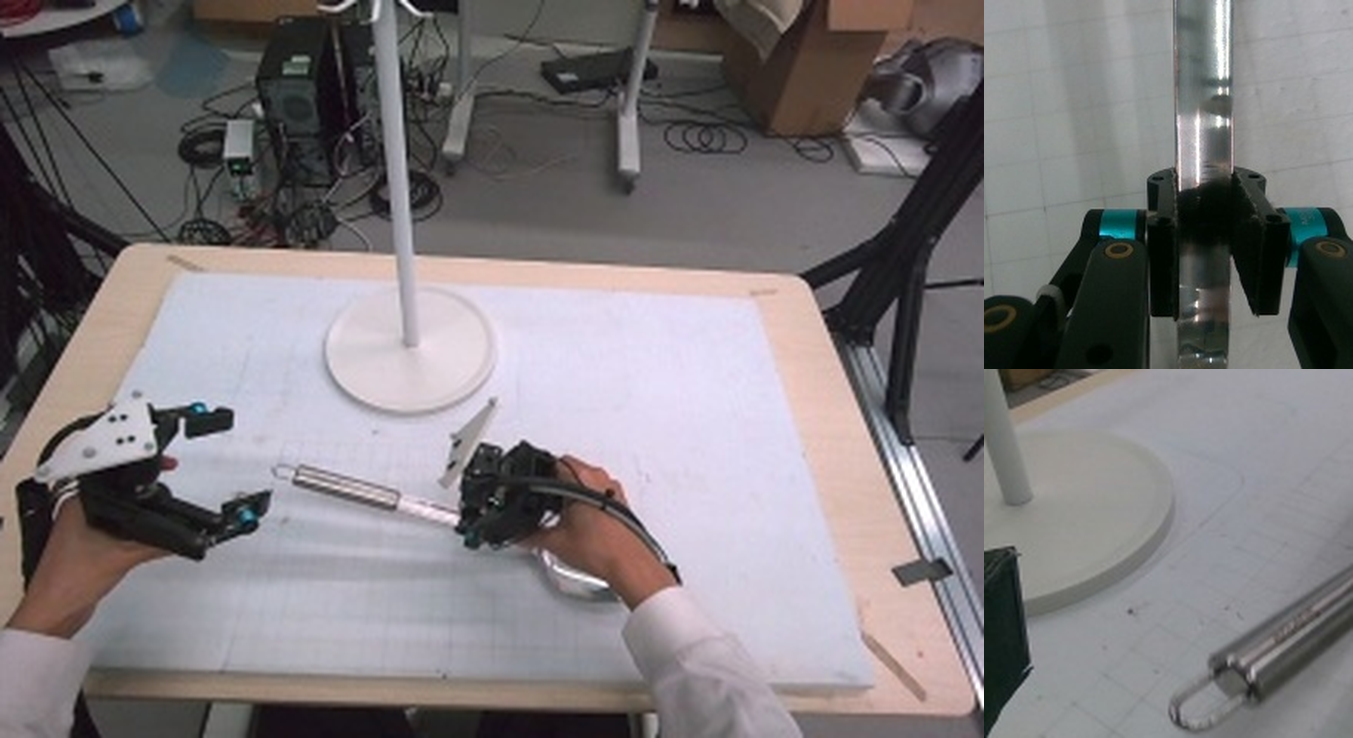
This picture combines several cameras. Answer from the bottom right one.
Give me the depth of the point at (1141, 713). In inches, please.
Looks like 9.2 in.
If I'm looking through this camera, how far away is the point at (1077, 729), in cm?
That's 23.0 cm.
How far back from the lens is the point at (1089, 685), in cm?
Roughly 24.8 cm from the viewpoint.
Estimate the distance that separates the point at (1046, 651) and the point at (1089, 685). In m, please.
About 0.032 m.
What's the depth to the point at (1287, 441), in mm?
Roughly 426 mm.
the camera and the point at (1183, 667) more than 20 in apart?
Nope
